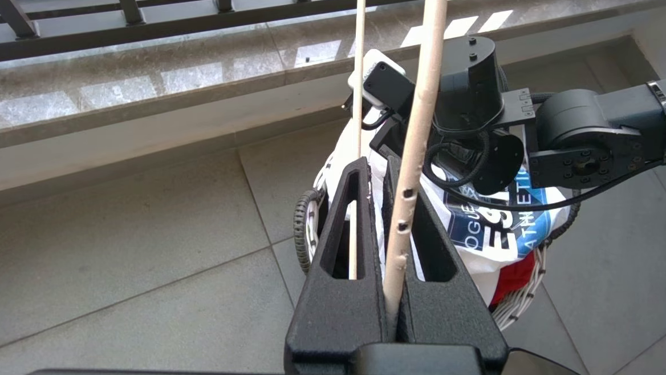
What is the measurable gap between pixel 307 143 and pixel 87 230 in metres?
0.499

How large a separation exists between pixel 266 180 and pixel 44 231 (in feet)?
1.435

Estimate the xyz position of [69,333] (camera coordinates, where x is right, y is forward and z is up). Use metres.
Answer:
(-0.482, 0.688, -0.267)

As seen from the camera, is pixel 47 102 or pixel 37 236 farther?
pixel 37 236

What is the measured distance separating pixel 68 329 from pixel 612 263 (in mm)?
1315

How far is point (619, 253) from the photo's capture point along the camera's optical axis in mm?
1029

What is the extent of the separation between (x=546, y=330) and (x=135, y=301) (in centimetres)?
94.3

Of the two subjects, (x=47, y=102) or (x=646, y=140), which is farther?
(x=47, y=102)

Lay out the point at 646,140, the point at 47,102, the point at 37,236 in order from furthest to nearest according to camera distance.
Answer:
the point at 37,236 > the point at 47,102 > the point at 646,140

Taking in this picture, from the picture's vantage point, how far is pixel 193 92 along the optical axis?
0.590 meters

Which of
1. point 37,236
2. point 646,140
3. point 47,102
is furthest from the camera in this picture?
point 37,236

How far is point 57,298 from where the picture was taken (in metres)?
0.700

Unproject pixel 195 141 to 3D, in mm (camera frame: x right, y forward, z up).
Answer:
(-282, 771, 94)

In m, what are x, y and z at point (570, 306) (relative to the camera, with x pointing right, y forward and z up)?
(0.619, 0.941, -0.309)

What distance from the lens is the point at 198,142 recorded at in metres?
0.781

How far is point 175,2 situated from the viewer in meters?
0.559

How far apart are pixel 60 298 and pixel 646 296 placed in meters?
1.424

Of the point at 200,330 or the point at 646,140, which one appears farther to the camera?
the point at 200,330

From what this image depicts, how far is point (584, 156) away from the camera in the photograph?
0.277m

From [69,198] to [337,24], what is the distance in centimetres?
63.4

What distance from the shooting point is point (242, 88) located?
62.6 centimetres

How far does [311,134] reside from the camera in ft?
3.058

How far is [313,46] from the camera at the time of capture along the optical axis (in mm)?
664
